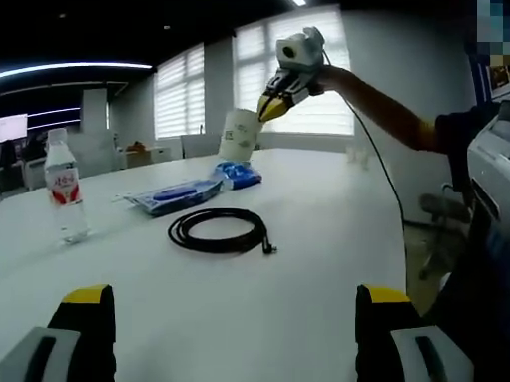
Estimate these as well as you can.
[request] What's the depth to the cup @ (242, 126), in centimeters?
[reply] 32.4
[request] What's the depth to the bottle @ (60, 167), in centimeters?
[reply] 21.6
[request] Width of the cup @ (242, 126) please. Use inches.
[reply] 2.2
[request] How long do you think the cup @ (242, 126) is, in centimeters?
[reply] 8.6
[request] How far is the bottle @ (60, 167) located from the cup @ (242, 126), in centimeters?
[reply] 28.6
